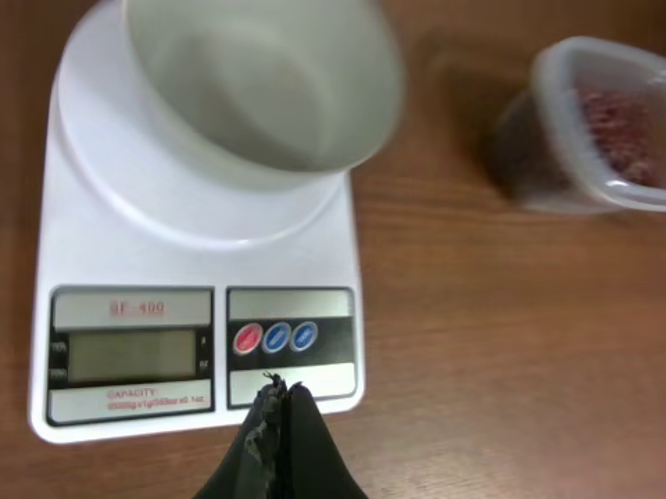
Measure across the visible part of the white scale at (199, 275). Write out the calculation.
True size ≈ 15.1 cm
Edge pixels: (42, 222), (353, 222)
Size in the image = 353 − 42 = 311 px
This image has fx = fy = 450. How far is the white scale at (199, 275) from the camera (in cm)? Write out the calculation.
Depth = focal length × true size ÷ size in the image = 450 × 15.1 ÷ 311 = 21.8 cm
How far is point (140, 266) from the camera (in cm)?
20.0
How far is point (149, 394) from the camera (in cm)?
19.3
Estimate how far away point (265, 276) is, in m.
0.221
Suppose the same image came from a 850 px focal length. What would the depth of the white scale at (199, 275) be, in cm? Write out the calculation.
Depth = focal length × true size ÷ size in the image = 850 × 15.1 ÷ 311 = 41.3 cm
